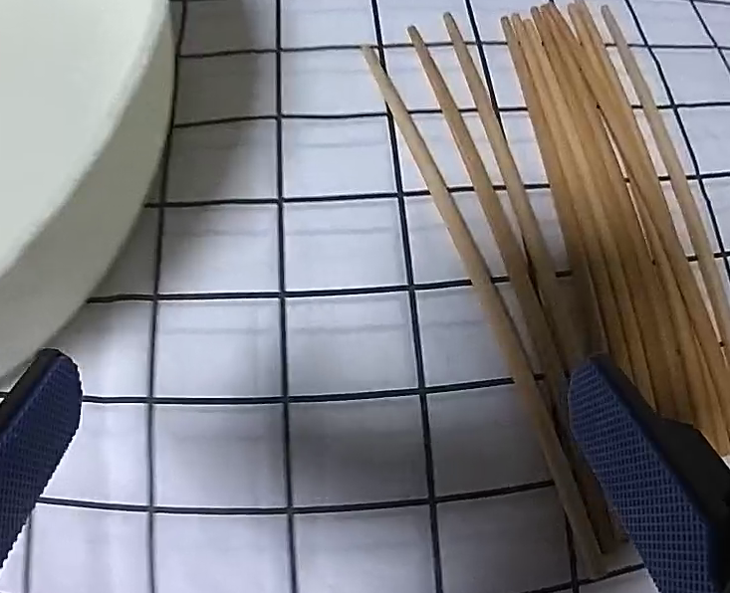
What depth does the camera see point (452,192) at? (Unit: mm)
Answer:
I'd estimate 241 millimeters.
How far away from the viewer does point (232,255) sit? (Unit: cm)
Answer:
Its depth is about 23 centimeters.
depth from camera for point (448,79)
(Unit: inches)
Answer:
Roughly 10 inches from the viewpoint.
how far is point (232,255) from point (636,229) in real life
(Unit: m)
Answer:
That's roughly 0.16 meters.
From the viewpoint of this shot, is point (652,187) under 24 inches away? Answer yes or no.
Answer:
yes
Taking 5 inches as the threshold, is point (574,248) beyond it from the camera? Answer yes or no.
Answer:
yes
